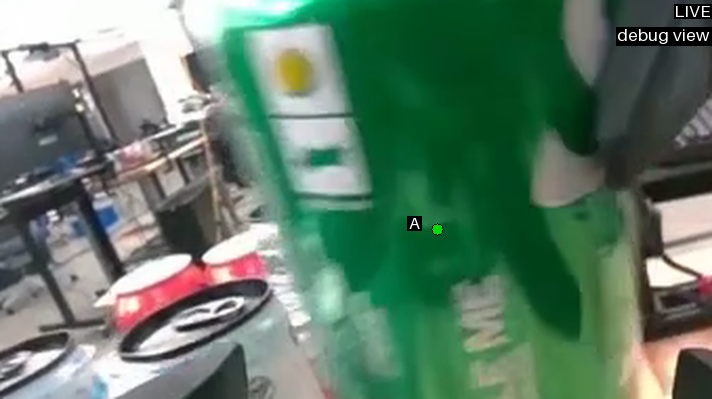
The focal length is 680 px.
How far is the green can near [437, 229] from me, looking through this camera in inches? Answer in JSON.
{"value_in": 3.6}
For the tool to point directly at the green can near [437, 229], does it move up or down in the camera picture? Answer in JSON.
{"value": "up"}
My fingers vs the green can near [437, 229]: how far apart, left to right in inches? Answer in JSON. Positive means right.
{"right_in": -0.2}
